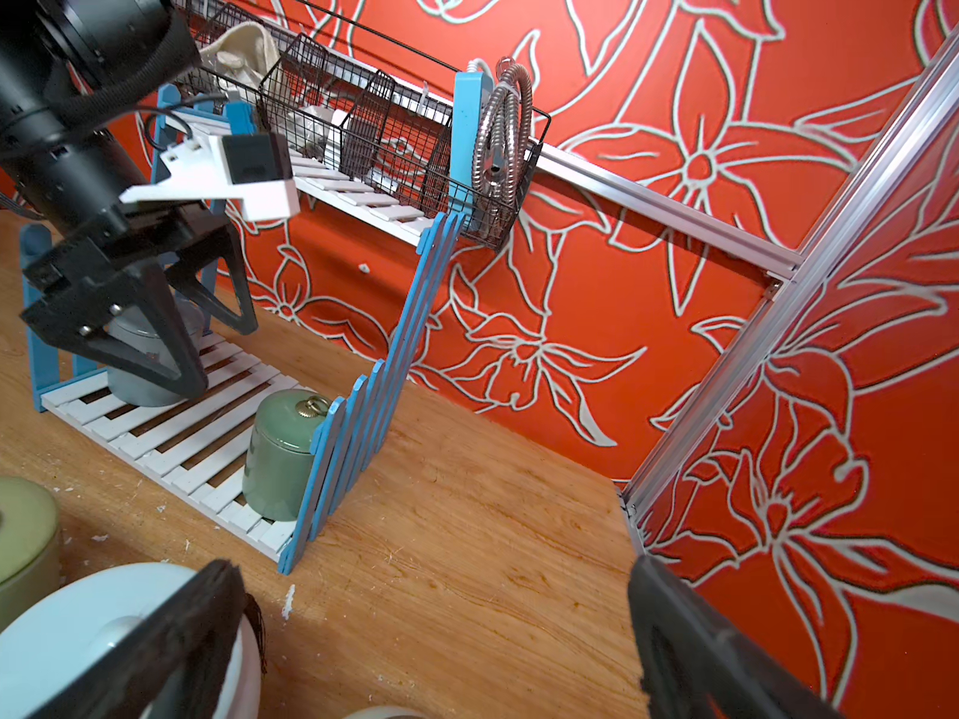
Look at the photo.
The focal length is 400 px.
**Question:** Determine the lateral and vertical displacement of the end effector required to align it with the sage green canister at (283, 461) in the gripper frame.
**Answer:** Left by 5.0 in, then down by 5.6 in.

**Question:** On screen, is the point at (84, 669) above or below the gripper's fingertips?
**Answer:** Below.

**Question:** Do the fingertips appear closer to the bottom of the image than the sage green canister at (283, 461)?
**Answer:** Yes.

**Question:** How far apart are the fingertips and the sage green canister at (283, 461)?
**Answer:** Approximately 10.9 in.

